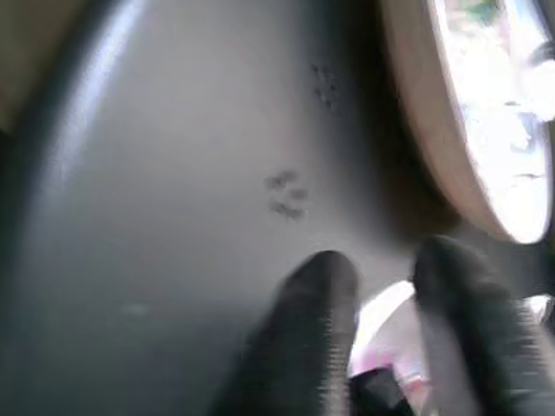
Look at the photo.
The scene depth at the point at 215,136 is fifteen centimetres.
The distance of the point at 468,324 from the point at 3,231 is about eight centimetres.
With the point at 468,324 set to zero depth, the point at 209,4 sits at nine centimetres.
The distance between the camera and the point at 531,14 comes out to twenty-nine centimetres.
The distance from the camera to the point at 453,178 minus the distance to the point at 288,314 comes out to fifteen centimetres.
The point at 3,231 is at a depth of ten centimetres.
